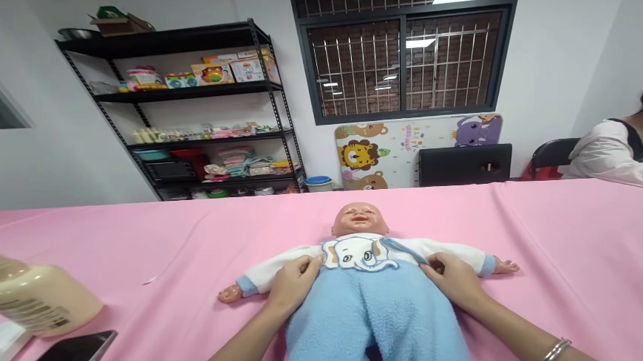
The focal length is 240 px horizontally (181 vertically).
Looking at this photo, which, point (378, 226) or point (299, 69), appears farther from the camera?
point (299, 69)

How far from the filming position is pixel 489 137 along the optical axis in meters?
2.236

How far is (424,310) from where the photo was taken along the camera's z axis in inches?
8.87

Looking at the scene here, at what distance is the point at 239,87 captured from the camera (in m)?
2.131

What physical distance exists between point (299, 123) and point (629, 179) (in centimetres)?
213.5

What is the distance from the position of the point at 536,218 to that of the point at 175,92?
2779 millimetres

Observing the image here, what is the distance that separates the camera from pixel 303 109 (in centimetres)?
227.0

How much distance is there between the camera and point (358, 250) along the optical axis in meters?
0.347

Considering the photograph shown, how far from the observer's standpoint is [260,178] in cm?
253.5

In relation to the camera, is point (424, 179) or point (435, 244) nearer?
point (435, 244)

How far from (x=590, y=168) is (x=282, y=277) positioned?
1.210 meters

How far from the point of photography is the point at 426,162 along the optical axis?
2.130 meters

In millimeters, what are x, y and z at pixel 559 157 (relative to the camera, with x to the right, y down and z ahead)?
(1273, -174, 1134)

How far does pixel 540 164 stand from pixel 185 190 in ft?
10.158

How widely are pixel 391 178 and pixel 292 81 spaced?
1.448 meters

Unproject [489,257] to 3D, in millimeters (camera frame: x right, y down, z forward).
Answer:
(279, 169, 343)

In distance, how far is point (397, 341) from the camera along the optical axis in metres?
0.213

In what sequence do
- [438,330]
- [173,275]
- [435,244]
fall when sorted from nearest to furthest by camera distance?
[438,330] < [435,244] < [173,275]

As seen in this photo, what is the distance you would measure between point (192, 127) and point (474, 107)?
2743 mm

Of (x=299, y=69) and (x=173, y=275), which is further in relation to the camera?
(x=299, y=69)

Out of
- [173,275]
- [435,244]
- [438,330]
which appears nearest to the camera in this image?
[438,330]

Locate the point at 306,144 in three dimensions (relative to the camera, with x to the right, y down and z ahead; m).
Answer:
(-0.127, -0.447, 2.361)

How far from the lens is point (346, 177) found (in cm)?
240.1
